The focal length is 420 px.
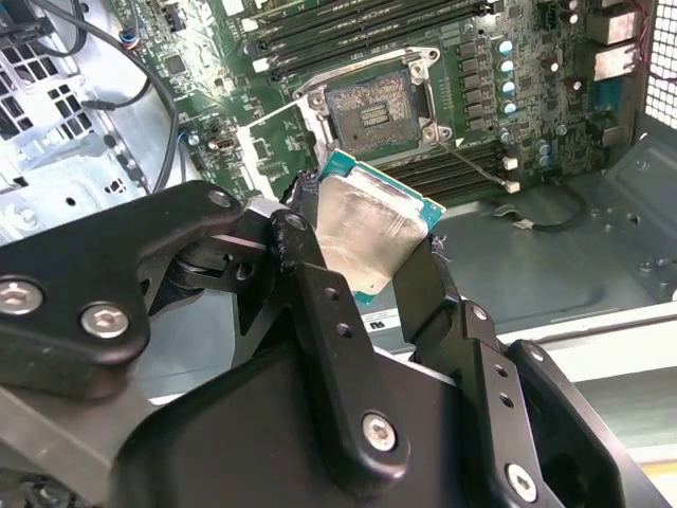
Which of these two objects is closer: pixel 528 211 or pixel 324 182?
pixel 324 182

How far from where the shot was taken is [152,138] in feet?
1.078

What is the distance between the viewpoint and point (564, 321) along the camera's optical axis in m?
0.220

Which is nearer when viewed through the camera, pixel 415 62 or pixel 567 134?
pixel 415 62

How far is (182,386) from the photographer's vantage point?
10.37 inches

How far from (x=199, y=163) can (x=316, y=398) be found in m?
0.289

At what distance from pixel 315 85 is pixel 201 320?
7.62 inches

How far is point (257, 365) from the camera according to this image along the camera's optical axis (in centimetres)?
7.1

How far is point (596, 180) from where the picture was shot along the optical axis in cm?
30.8

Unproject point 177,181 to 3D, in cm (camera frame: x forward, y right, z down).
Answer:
(35.0, -13.3, -5.9)

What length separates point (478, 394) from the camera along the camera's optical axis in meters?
0.084

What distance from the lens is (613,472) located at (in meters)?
0.081

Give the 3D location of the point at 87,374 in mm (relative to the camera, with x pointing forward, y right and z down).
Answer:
(56, -34, 17)

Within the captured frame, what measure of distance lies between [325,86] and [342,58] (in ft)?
0.069

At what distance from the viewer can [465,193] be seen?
0.334 metres

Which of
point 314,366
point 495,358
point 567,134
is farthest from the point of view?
point 567,134

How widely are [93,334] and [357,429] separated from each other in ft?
0.129

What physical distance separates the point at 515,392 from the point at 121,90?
0.329 metres

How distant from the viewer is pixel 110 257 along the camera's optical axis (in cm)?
7.1

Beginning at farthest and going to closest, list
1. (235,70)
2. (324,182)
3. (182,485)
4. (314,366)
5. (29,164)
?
(235,70) > (29,164) > (324,182) > (314,366) > (182,485)

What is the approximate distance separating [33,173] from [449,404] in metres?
0.267

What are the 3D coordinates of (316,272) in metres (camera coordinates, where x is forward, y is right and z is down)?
(0.092, -0.004, 0.004)

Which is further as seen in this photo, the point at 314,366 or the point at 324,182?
the point at 324,182
